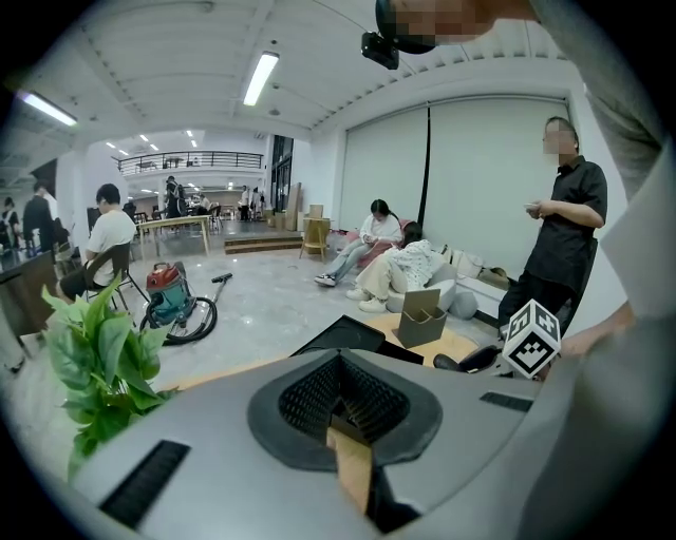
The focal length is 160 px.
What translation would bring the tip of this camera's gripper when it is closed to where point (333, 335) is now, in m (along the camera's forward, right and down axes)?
(0.283, -0.015, 0.108)

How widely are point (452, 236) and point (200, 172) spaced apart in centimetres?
793.5

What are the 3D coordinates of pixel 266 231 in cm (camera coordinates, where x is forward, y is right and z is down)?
(381.7, -176.1, -105.7)

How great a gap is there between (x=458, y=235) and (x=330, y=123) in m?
3.195

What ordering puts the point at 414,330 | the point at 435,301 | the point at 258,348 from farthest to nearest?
the point at 258,348
the point at 435,301
the point at 414,330

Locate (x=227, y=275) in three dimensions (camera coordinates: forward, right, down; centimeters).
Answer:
(173.8, -132.2, 3.5)

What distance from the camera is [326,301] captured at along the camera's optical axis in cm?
152.6

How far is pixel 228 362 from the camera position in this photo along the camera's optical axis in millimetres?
759

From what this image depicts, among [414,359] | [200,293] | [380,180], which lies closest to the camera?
[414,359]

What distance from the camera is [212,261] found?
2.262 meters

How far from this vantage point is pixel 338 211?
10.341 feet

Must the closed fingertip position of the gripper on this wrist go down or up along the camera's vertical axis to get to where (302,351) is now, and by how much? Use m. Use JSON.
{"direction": "down", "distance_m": 0.123}

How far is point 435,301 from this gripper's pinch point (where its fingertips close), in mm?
515

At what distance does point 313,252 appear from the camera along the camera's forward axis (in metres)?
3.065

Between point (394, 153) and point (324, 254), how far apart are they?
6.608 ft

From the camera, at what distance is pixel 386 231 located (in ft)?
5.747

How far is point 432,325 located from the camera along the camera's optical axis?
45.2 centimetres

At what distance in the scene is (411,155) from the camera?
180.6cm

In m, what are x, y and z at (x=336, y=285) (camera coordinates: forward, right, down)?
(1.867, 0.005, 0.146)

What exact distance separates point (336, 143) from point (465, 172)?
7.793ft

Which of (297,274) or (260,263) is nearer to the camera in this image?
(297,274)

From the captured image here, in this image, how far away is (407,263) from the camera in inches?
52.42

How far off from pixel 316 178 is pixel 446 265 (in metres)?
3.203

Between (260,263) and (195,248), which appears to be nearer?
(260,263)

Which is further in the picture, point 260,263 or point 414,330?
point 260,263

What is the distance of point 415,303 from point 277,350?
85.8 cm

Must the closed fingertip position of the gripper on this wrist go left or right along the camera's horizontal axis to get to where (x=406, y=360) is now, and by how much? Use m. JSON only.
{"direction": "right", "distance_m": 0.178}
